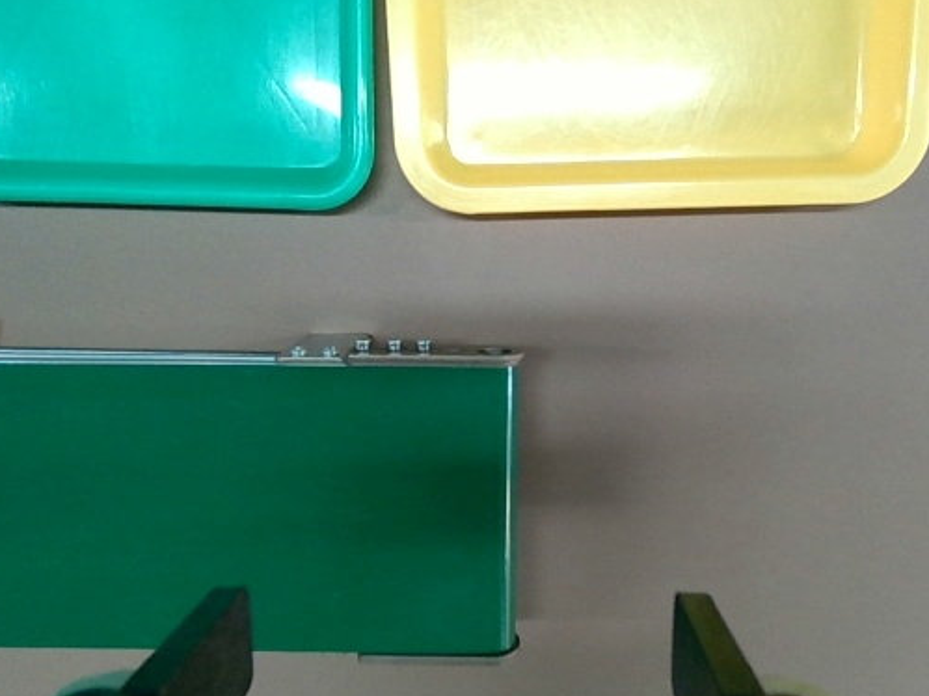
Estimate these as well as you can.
Along the hand's own axes, what displacement gets it to the yellow tray @ (600, 56)? A rough figure will do.
Answer: Right 0.06m, up 0.19m, forward 0.23m.
Range to the green tray @ (166, 53)? A rough figure will do.
Answer: Around 0.37m.
Find how much the green tray @ (166, 53) is above or below the end effector axis, per the wrist camera. A rough figure will do.
Answer: Up 0.19m.
Checking alignment with the green tray @ (166, 53): does the arm go left or right?
Answer: Left.
